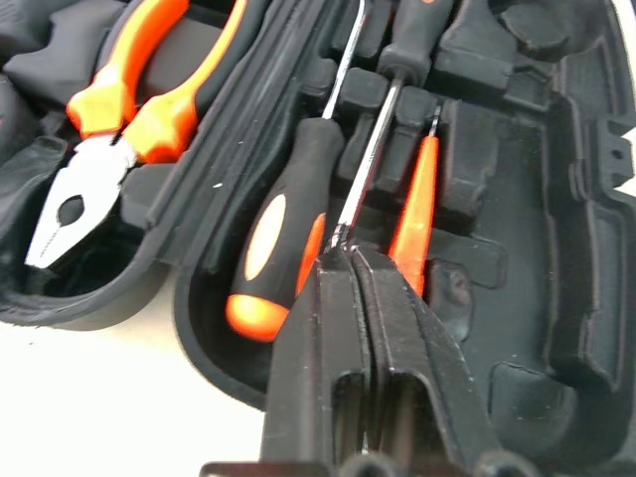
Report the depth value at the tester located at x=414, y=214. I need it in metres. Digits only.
0.133
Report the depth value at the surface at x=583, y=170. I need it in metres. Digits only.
0.150
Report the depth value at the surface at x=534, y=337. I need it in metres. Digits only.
0.138
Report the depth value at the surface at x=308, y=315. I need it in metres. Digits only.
0.066
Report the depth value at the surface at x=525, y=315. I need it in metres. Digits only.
0.141
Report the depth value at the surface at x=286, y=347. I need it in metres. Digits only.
0.061
